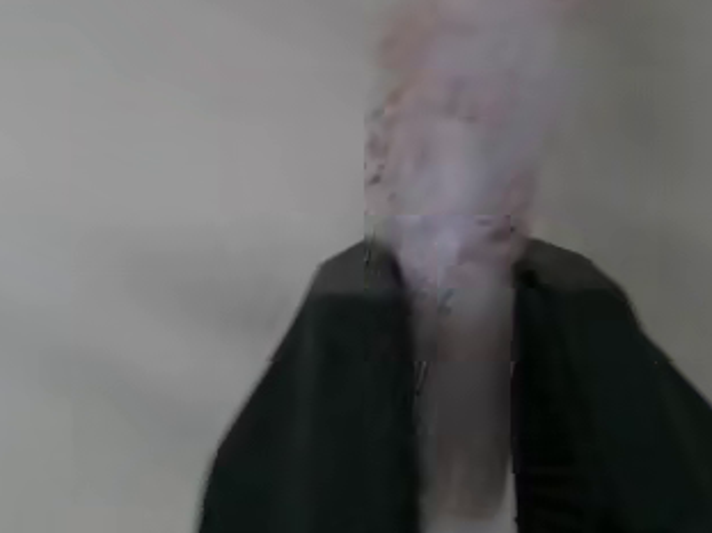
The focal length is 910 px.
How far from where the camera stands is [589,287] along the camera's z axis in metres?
0.08

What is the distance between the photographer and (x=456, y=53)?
0.09 meters

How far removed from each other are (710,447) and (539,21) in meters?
0.04

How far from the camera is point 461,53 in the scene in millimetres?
85

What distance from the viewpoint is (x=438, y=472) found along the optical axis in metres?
0.09

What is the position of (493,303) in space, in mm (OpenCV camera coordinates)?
(12, 3, 82)

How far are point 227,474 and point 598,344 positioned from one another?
0.03 m

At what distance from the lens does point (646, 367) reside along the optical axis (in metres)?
0.07

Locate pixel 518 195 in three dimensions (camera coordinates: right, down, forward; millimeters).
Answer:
(16, -7, 87)

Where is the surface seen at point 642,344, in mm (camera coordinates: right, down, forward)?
(23, 6, 73)

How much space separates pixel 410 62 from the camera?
0.09 metres

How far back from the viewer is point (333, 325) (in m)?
0.07

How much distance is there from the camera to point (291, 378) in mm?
70

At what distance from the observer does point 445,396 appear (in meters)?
0.09
